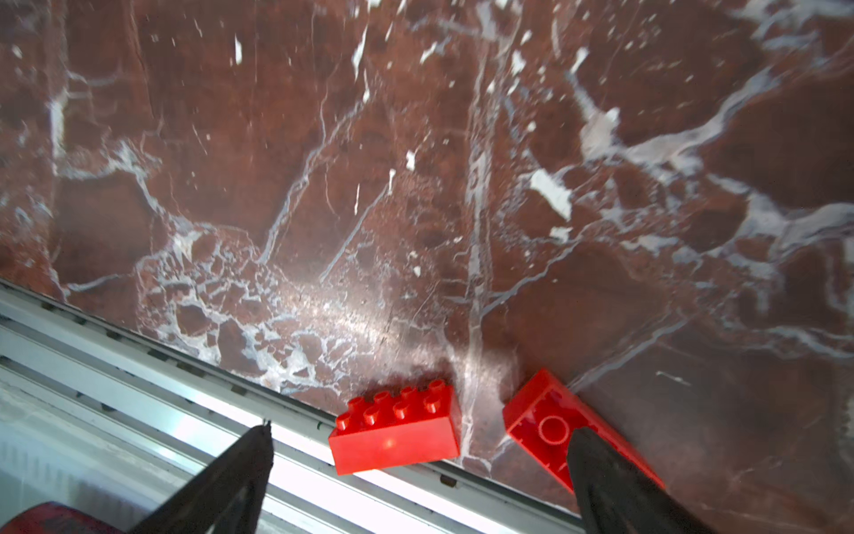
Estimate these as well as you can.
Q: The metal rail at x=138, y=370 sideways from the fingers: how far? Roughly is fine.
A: 7 in to the left
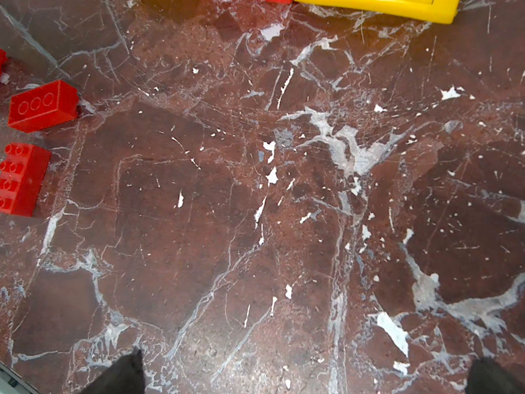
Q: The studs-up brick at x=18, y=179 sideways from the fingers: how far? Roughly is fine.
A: 10 in to the left
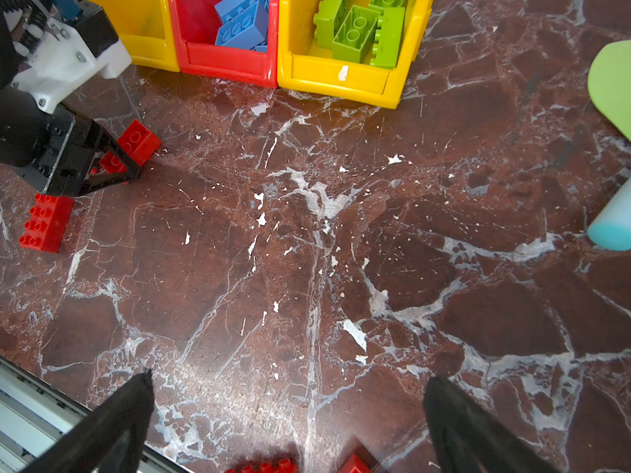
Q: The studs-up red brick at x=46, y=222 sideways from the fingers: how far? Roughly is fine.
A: 11 in to the left
